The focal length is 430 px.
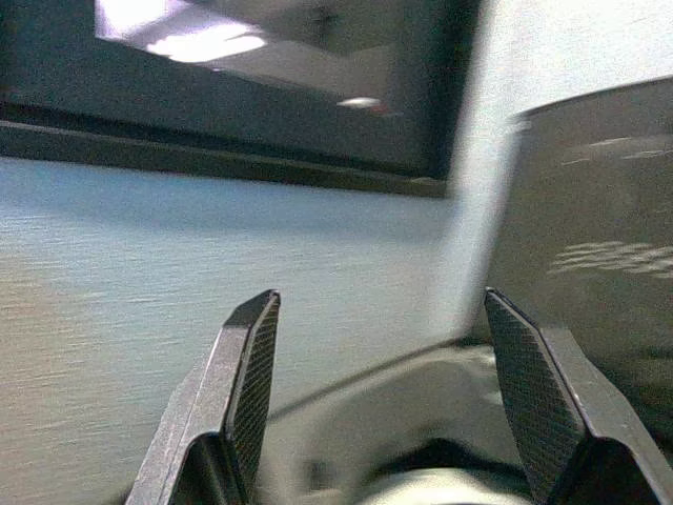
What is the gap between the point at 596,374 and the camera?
7.8 centimetres

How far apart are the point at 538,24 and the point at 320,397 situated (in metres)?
0.609

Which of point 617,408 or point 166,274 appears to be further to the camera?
point 166,274

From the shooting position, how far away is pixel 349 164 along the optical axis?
56.4cm

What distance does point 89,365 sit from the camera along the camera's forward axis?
0.398 metres

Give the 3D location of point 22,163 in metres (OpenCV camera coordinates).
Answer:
(-0.241, -0.066, 0.327)

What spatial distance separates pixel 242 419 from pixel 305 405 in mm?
244

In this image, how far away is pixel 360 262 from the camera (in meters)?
0.591

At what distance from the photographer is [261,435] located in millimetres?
85

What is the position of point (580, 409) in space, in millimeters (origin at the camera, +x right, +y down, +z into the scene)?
(41, 27, 70)

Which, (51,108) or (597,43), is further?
(597,43)

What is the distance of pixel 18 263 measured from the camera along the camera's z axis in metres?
0.344

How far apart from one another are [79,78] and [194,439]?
14.89 inches

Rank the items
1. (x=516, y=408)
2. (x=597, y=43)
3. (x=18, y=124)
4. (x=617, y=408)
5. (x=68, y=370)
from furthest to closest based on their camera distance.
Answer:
(x=597, y=43)
(x=68, y=370)
(x=18, y=124)
(x=516, y=408)
(x=617, y=408)

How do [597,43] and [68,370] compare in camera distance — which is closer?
[68,370]

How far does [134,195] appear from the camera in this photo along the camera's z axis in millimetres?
385

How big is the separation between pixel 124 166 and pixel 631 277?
0.489 m

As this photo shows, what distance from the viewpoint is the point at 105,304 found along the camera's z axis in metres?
0.392

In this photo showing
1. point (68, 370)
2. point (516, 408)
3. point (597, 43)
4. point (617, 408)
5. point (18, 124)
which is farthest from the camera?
point (597, 43)

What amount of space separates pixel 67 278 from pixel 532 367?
392 mm

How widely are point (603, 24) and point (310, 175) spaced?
43.5 centimetres

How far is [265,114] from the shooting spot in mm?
467

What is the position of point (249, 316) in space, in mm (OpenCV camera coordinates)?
(-19, 15, 95)
